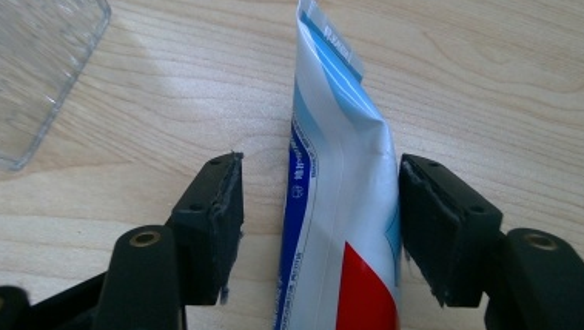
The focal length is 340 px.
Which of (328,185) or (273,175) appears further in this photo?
(273,175)

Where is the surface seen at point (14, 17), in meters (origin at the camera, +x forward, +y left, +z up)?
(0.101, 0.084, 0.044)

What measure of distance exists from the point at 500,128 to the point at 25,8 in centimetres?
17.7

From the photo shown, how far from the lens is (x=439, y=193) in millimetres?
77

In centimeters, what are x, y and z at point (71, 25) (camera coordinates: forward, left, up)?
(12.3, 8.1, 5.1)

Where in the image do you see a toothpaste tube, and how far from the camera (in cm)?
[339, 215], 9.4 cm

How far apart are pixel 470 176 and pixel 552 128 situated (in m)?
0.04

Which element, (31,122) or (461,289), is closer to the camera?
(461,289)

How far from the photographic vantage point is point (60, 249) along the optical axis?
4.73 inches

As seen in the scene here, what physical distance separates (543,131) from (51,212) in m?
0.20

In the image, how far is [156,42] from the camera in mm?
142

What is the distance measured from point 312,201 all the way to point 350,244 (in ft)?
0.08

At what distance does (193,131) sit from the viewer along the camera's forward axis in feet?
0.44

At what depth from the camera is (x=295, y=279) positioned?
0.10 meters

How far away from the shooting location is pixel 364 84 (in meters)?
0.14

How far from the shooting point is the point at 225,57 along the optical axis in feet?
0.47

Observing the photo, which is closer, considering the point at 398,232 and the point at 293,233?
the point at 398,232

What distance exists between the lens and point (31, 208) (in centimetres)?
12.3
